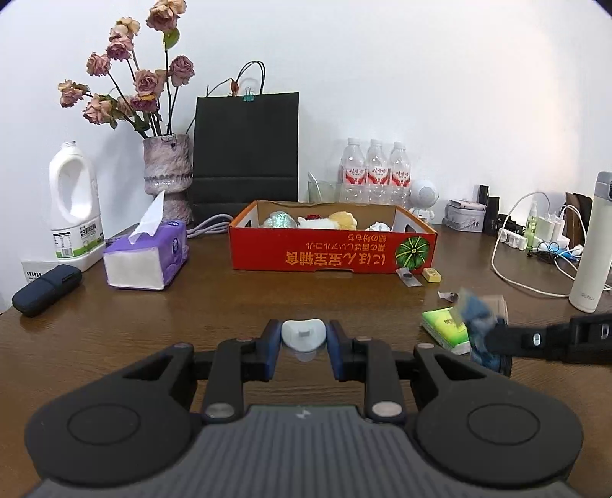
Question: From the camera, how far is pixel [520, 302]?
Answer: 34.3 centimetres

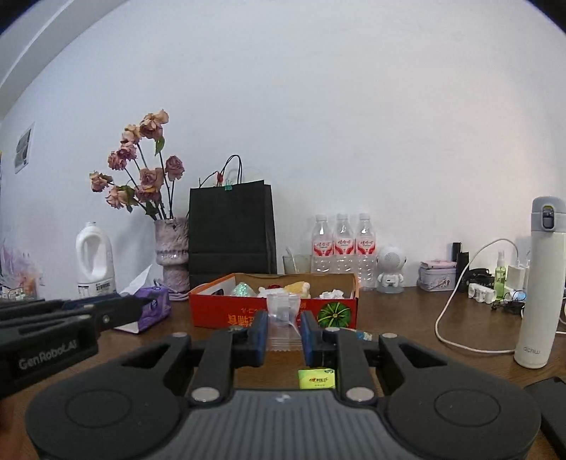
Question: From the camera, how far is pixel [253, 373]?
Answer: 33.0 centimetres

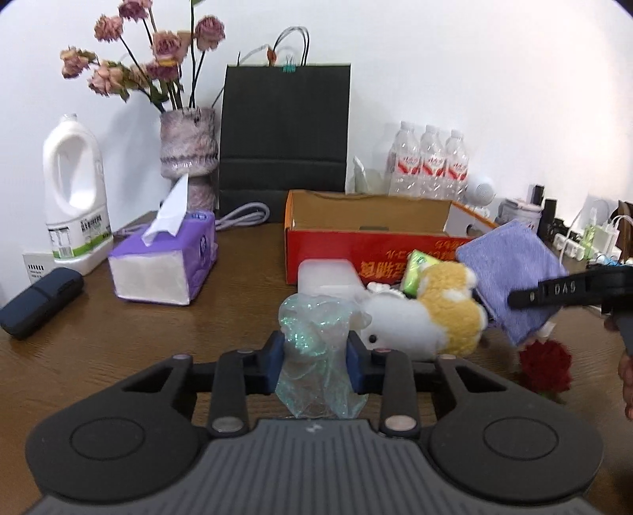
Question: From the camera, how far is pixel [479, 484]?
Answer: 3.7 centimetres

